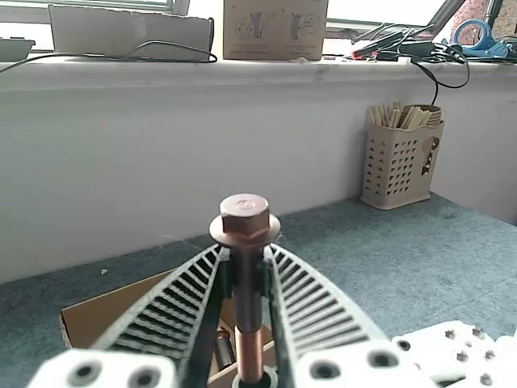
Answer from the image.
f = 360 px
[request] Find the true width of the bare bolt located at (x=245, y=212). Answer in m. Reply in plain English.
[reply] Width-wise, the bare bolt located at (x=245, y=212) comes in at 0.015 m.
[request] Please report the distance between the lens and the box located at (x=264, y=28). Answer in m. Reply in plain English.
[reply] The box located at (x=264, y=28) lies at roughly 0.566 m from the camera.
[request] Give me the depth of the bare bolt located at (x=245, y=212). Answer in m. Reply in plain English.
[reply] The camera is separated from the bare bolt located at (x=245, y=212) by 0.113 m.
